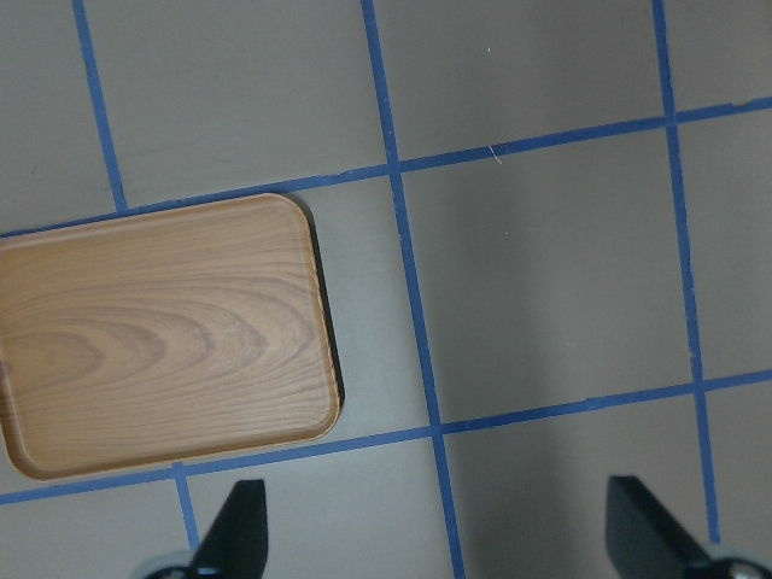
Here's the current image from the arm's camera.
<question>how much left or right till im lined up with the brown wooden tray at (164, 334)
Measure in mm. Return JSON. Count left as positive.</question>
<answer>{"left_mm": 218}</answer>
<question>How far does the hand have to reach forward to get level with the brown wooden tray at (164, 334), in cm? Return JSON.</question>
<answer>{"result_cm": 34.3}</answer>
